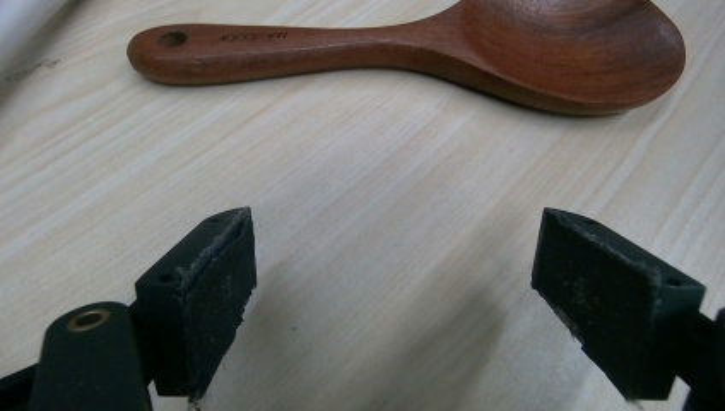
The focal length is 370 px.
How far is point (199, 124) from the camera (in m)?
0.135
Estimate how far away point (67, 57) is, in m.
0.145
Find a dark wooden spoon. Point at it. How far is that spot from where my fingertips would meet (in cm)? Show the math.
Where the fingertips would meet: at (394, 230), depth ≈ 11.4 cm
Dark wooden spoon: at (411, 47), depth ≈ 14.0 cm
Forward = object depth - fingertip depth = 14.0 - 11.4 = 2.6 cm
Right of the fingertips ≈ 0.9 cm
Down from the fingertips ≈ -6.7 cm
Straight-line distance = sqrt(forward^2 + right^2 + down^2) = sqrt(2.6^2 + 0.9^2 + (-6.7)^2) = 7.2 cm
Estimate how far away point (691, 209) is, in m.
0.131
